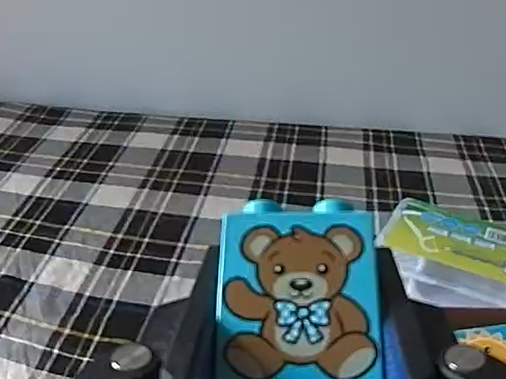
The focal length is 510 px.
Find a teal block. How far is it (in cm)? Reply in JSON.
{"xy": [296, 299], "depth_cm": 9.5}
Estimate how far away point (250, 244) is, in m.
0.10
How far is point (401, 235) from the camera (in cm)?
23.1
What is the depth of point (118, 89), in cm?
39.0
